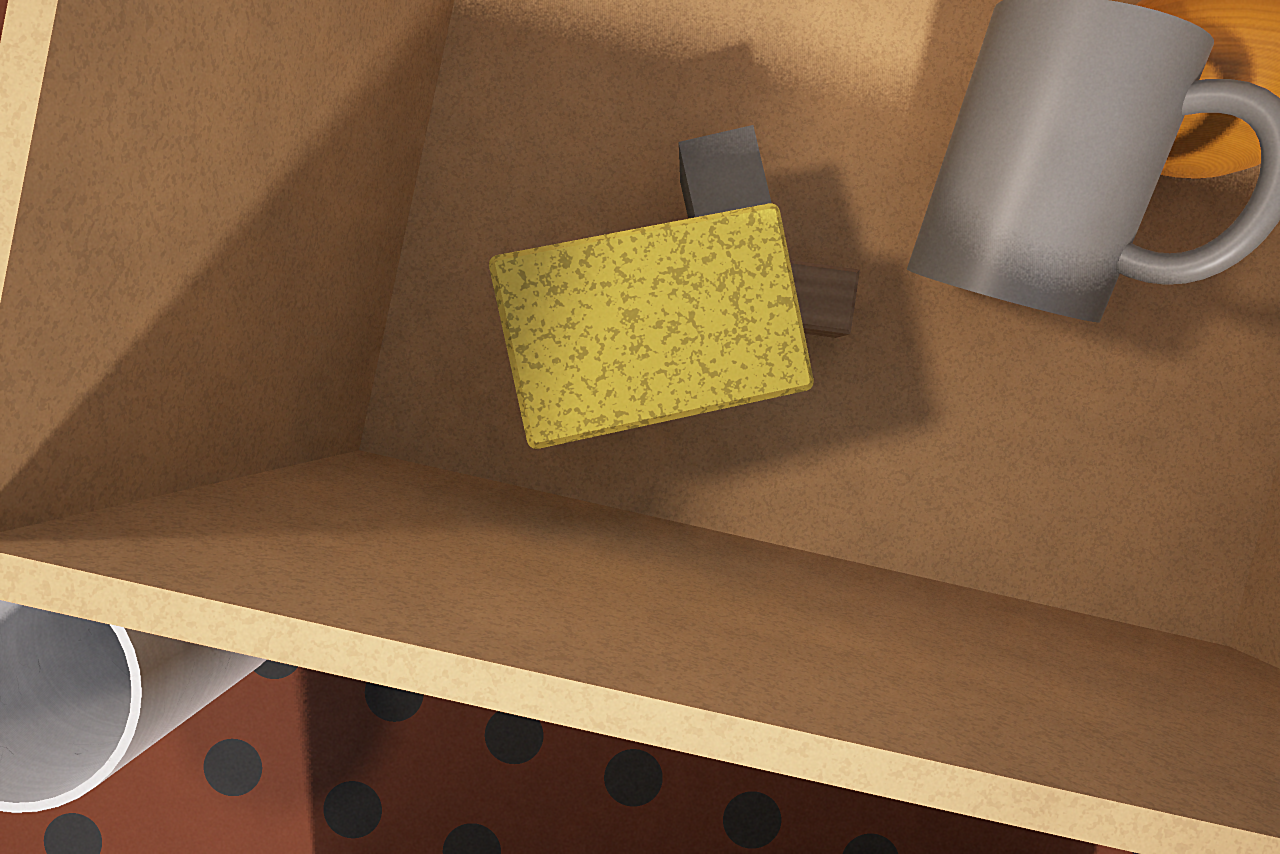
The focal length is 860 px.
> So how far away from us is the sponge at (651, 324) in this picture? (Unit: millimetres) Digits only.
272
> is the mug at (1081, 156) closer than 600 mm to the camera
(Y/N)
Y
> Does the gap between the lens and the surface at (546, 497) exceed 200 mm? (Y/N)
Y
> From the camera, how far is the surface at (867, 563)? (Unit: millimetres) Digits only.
370
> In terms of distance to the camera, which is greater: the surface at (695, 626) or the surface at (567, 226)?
surface at (567, 226)
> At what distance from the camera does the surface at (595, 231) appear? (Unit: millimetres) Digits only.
363
